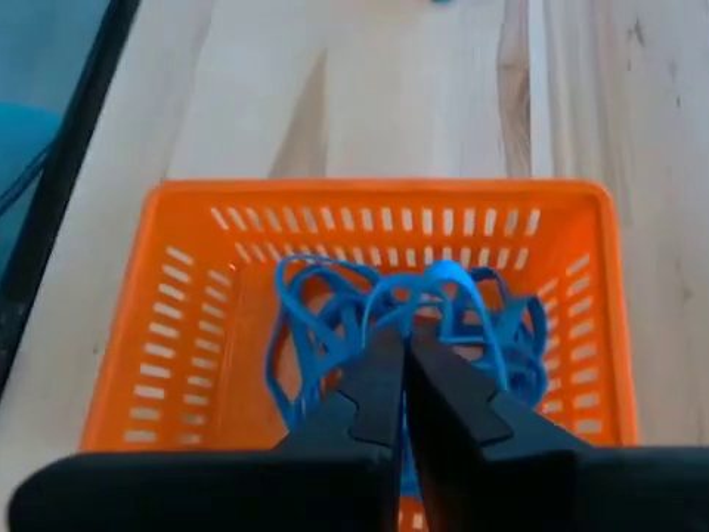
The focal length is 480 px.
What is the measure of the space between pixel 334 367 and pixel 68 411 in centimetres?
12.2

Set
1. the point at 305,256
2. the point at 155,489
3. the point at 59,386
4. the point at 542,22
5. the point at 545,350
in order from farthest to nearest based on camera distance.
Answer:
the point at 542,22 → the point at 59,386 → the point at 305,256 → the point at 545,350 → the point at 155,489

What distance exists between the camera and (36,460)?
0.655ft

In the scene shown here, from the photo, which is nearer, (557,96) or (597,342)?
(597,342)

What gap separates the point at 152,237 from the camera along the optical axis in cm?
16.5

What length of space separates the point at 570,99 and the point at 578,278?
111 mm

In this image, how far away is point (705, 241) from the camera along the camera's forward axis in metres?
0.187

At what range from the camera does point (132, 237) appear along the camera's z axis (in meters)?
0.231

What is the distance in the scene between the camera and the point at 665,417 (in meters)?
0.168

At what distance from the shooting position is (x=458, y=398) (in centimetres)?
7.1

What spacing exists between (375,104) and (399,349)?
0.174 metres

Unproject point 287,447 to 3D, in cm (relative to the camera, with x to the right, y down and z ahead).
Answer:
(-0.8, 2.2, 5.8)

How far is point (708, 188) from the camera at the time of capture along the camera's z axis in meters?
0.194

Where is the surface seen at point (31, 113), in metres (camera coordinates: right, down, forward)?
(-0.185, -0.088, 0.276)

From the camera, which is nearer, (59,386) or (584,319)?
(584,319)

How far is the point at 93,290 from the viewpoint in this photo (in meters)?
0.224

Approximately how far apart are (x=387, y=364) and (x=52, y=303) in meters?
0.205

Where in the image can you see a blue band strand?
[398, 314]
